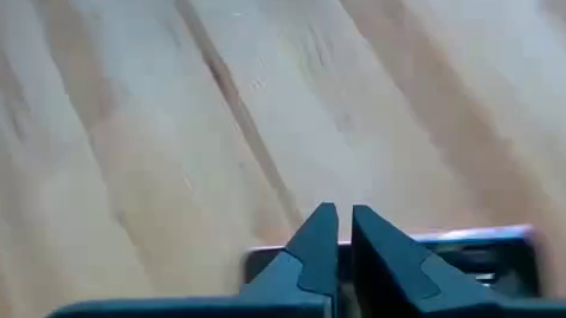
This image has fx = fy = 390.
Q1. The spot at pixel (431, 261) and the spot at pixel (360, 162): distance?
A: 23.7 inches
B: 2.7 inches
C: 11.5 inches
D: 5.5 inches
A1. D

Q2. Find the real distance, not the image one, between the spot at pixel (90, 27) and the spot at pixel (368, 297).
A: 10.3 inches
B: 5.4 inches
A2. A

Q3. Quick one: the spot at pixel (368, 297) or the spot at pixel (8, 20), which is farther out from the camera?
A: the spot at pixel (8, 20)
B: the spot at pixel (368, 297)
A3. A

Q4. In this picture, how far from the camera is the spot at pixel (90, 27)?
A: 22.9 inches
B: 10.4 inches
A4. B

